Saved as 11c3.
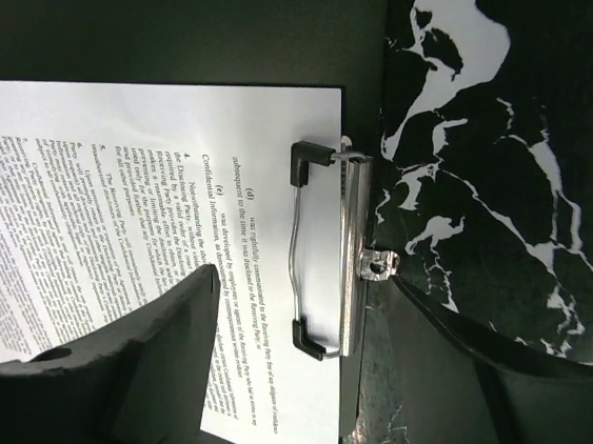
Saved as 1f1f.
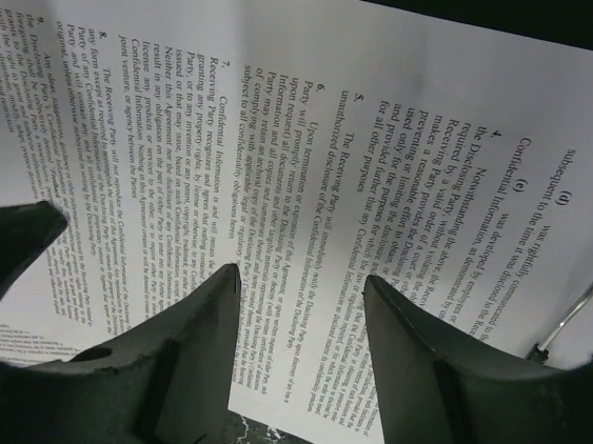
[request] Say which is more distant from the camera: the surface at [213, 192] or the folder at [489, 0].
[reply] the surface at [213, 192]
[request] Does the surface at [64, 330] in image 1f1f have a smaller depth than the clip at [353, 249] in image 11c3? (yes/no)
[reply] no
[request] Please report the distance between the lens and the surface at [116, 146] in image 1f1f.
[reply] approximately 173 millimeters
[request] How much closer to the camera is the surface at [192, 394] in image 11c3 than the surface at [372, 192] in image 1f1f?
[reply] 31 millimeters
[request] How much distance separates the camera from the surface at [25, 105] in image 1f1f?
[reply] approximately 178 millimeters
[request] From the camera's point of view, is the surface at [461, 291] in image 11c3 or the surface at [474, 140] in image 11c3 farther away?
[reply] the surface at [461, 291] in image 11c3
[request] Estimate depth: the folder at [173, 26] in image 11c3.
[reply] approximately 144 millimeters
